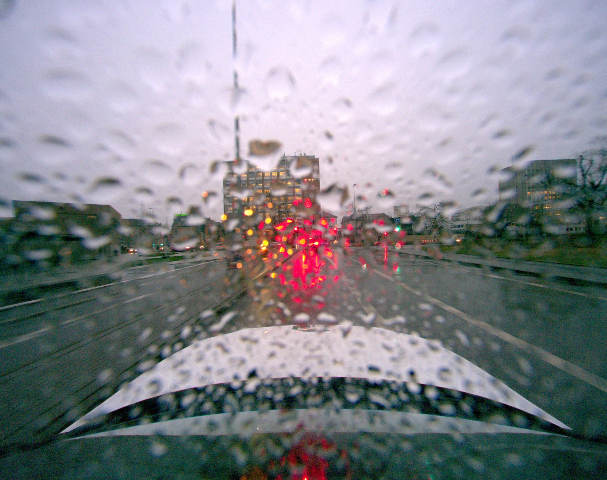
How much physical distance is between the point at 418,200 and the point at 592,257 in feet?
50.8

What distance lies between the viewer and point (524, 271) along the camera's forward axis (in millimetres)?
9727

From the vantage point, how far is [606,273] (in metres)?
8.10

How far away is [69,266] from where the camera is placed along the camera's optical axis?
674 inches

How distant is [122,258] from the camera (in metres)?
14.5

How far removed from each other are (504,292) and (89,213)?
4498cm

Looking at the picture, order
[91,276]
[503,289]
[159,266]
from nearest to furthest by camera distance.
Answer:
[503,289], [91,276], [159,266]

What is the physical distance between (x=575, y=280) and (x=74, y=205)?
47964 mm

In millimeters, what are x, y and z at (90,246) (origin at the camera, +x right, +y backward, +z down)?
(-24341, -25483, 828)

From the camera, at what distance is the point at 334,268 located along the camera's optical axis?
3448 cm

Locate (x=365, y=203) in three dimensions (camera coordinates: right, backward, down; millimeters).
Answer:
(7022, -27603, -4275)

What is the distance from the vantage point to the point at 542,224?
64928 mm

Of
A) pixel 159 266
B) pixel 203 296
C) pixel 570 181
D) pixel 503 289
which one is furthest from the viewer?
pixel 570 181

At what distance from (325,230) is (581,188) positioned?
94.2 ft

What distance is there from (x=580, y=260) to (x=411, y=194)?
1622 centimetres

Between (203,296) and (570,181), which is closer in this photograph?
(203,296)

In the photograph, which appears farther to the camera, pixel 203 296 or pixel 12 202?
pixel 12 202

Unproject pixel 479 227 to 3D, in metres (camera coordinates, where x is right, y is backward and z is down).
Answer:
(57.80, -76.67, -3.64)

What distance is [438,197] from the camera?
24962 mm

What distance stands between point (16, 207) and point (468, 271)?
157 feet

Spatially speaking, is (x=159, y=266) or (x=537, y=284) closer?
(x=537, y=284)

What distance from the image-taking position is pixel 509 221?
2896 inches

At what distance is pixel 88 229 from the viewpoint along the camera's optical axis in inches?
1001
